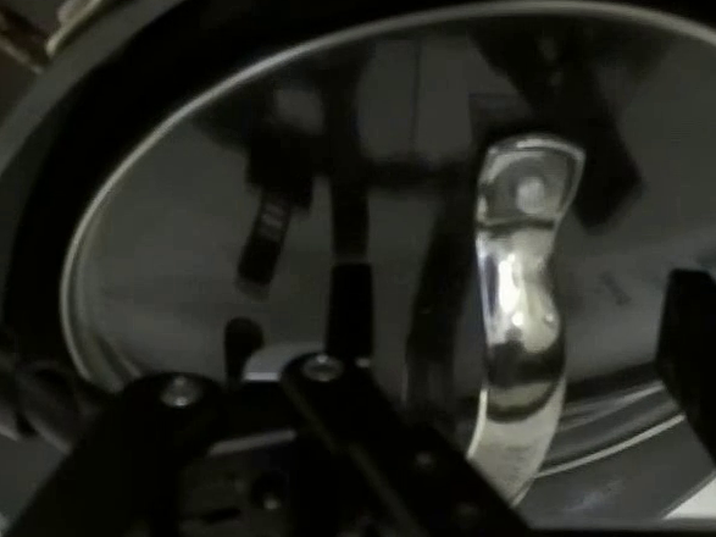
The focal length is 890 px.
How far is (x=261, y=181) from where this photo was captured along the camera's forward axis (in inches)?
6.39

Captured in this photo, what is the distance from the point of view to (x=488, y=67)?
0.472 ft

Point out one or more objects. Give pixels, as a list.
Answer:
- glass lid (410, 208)

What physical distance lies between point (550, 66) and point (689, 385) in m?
0.059

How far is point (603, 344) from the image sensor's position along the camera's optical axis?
8.86 inches

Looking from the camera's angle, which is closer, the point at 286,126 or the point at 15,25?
the point at 286,126

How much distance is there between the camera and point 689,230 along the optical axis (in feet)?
0.622

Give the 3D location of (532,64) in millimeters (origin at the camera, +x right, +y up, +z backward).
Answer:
(28, 33, -144)

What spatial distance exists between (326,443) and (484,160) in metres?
0.072

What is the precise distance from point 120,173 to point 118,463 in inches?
2.48

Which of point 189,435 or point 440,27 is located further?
point 440,27

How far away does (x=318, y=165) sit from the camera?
16.1cm

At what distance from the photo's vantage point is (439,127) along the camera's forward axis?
0.507ft

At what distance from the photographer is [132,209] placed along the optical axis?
164 millimetres

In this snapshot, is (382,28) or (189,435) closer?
(189,435)

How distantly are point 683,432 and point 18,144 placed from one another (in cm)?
18.6

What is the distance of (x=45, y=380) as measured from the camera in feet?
0.462

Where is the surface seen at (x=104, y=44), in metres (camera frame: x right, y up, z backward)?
(-0.039, 0.035, -0.137)
